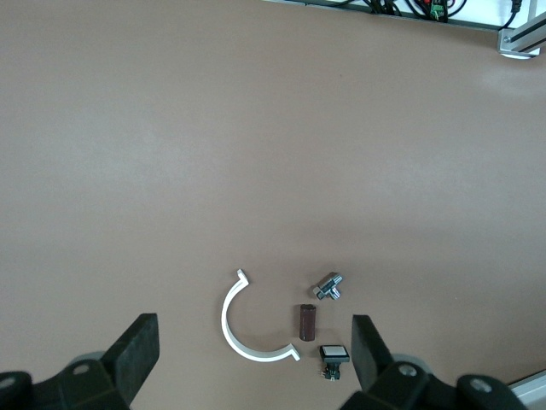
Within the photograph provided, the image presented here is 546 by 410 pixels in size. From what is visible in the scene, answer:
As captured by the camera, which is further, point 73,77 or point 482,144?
point 482,144

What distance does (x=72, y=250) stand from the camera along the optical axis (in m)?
0.580

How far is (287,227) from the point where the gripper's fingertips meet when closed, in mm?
450

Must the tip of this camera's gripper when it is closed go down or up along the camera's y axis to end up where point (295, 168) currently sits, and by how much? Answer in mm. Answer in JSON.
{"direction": "up", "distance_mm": 135}

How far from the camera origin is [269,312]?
2.030 ft

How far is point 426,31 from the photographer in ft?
2.017

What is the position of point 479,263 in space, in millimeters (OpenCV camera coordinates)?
(406, 109, 653)

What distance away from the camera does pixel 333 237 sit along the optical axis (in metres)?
0.621

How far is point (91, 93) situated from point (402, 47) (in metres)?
0.565

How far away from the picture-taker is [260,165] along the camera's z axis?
601 millimetres

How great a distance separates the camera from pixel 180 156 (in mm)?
587

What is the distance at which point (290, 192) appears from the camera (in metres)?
0.609

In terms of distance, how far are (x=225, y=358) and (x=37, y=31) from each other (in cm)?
65.8

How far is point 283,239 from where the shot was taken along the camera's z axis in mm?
613

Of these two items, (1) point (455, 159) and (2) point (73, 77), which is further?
(1) point (455, 159)

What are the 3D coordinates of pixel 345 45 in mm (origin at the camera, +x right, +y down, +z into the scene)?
(129, -298, 602)

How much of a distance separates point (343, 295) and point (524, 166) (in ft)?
1.450

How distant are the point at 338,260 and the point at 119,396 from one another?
56.4 cm

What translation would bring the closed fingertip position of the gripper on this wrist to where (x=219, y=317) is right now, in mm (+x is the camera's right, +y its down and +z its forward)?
(-93, 139, 447)

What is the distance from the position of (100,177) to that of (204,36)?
308 mm

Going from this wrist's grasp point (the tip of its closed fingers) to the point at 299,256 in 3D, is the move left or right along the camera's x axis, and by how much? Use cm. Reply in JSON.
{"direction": "right", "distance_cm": 5.5}

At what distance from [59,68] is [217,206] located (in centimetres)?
35.6

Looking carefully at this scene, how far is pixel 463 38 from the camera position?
0.622 meters

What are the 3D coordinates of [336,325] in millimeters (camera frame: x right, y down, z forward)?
(117, 224, 632)
